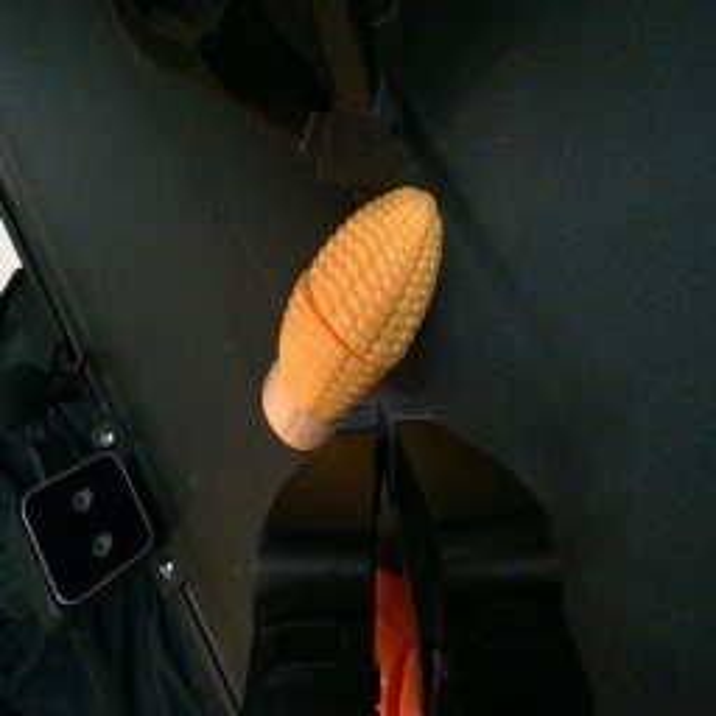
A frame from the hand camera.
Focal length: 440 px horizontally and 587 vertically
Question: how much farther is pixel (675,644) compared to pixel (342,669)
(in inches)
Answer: 2.6

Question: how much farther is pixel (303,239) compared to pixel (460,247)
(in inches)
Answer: 1.0

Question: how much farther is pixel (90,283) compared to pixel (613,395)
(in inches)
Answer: 3.4

